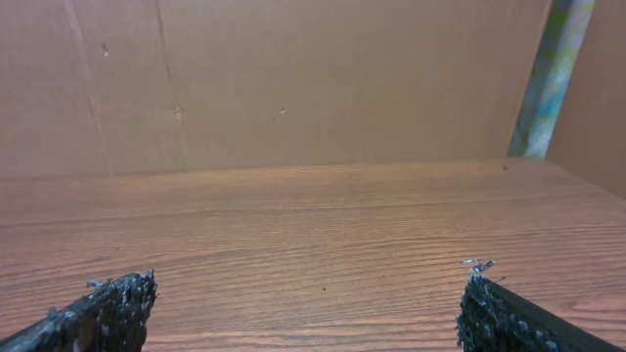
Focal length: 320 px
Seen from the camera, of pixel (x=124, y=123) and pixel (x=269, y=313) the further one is pixel (x=124, y=123).
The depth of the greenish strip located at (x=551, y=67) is 23.8 inches.
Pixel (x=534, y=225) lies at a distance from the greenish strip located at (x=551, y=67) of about 14.0 inches.
